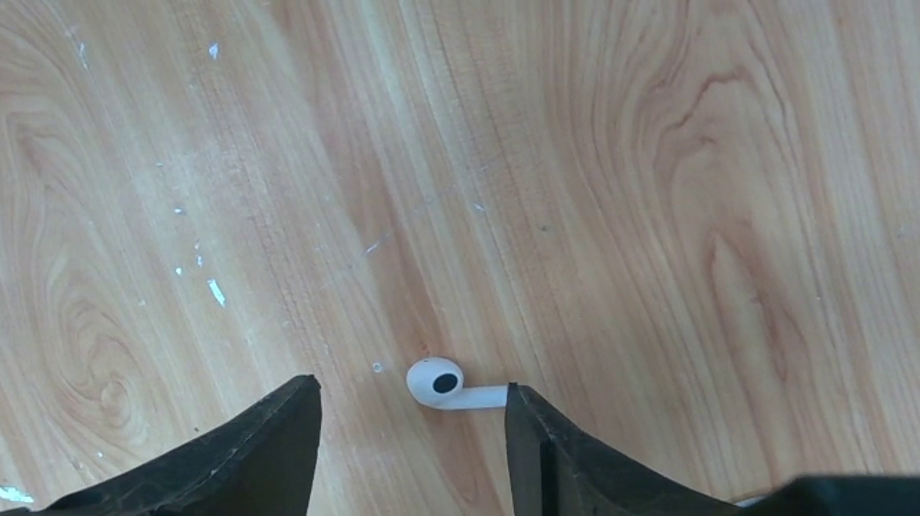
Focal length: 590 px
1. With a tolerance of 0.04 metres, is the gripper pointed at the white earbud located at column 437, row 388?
Yes.
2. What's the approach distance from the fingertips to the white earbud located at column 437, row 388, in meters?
0.015
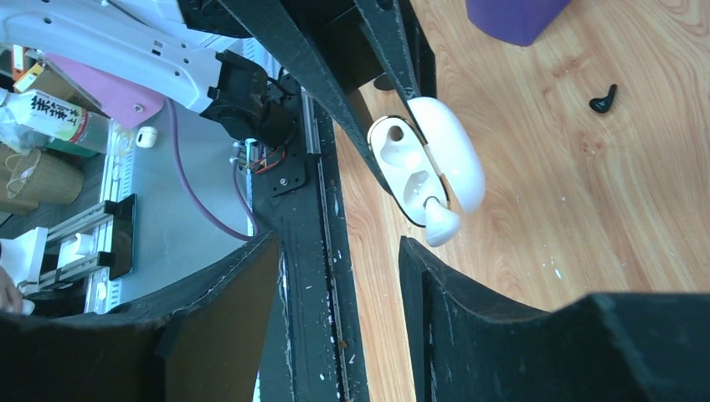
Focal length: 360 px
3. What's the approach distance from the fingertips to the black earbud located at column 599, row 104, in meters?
0.201
